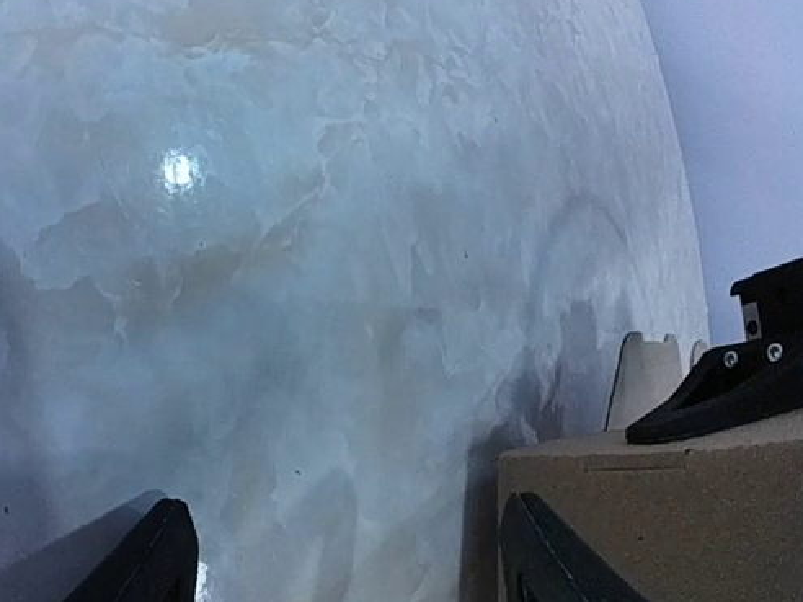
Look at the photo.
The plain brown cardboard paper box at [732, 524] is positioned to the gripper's right.
